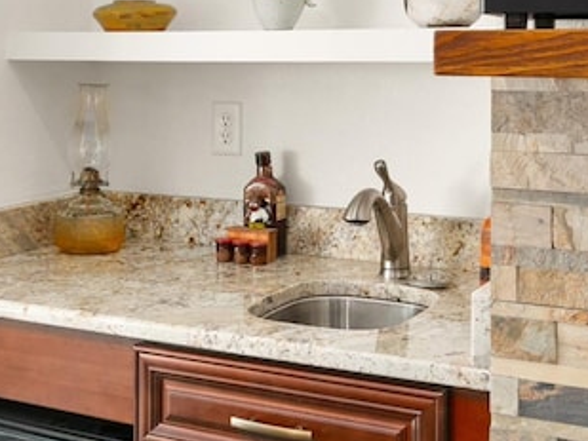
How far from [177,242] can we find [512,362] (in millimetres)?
1214

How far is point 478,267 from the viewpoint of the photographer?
218cm

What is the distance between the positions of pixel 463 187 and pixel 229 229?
0.51 meters

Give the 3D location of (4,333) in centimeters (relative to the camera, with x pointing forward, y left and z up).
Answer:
(206, 52, -21)

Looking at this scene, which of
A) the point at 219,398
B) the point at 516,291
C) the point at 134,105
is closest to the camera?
the point at 516,291

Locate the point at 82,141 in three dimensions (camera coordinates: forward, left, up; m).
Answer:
(2.49, 0.46, 0.17)

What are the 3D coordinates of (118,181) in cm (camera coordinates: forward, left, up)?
(267, 41, 9)

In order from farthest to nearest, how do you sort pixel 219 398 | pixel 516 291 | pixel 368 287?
pixel 368 287 > pixel 219 398 > pixel 516 291

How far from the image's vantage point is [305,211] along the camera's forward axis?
7.87 feet

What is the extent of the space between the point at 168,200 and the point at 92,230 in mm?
222

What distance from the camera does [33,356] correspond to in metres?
2.02

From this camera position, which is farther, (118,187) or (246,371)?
(118,187)

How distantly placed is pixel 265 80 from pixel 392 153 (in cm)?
34

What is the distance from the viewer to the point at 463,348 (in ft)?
5.43

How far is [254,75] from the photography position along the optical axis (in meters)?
2.45

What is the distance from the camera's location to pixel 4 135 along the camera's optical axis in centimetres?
245

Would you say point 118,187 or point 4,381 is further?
point 118,187

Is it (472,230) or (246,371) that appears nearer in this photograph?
(246,371)

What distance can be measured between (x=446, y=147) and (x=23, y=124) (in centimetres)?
94

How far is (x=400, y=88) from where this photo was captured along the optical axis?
2.26 m

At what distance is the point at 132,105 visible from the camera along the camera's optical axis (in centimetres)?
263

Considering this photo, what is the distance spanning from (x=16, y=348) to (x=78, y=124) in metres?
0.63

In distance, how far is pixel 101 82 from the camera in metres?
2.66
